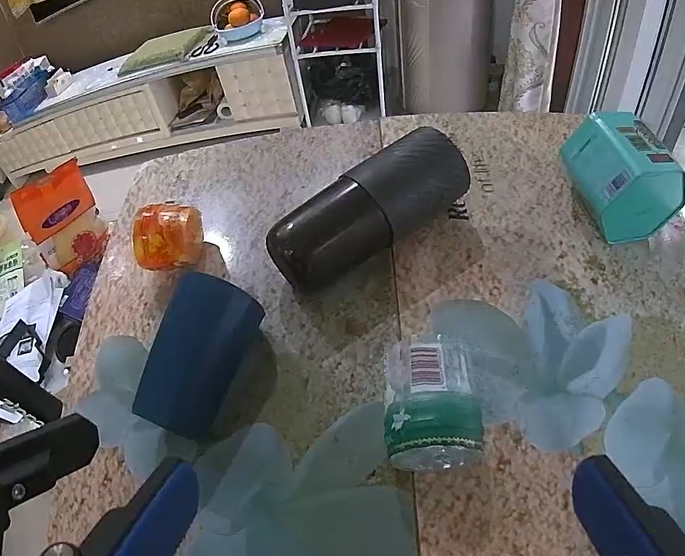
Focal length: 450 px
Prompt: Do you think the point at 78,291 or the point at 388,340 is closer to the camera? Answer in a sentence.
Response: Measured from the camera, the closer of the point at 78,291 and the point at 388,340 is the point at 388,340.

Prompt: which one closer to camera, the point at 60,328 or the point at 403,300? Answer in a sentence.
Response: Between the point at 60,328 and the point at 403,300, the lens is nearest to the point at 403,300.

Prompt: In this picture, how far from the camera is the point at 404,356? A rough figure will do. Use a full sentence.
Response: The distance between the camera and the point at 404,356 comes out to 282 millimeters.

Prompt: Could you check if the point at 35,342 is closer to the camera than 500 millimeters? (Y/N)
Response: N

Prompt: How far is the point at 431,57 from where the picture was taken? A rough figure will do. Tell me briefly.
Response: The point at 431,57 is at a depth of 1468 millimeters.

Prompt: Estimate, in the real 3D scene, the distance from the point at 78,291 to the point at 431,57. A rough figure will do. Reply in plain English.
Response: Straight-line distance, the point at 78,291 to the point at 431,57: 1355 millimeters.

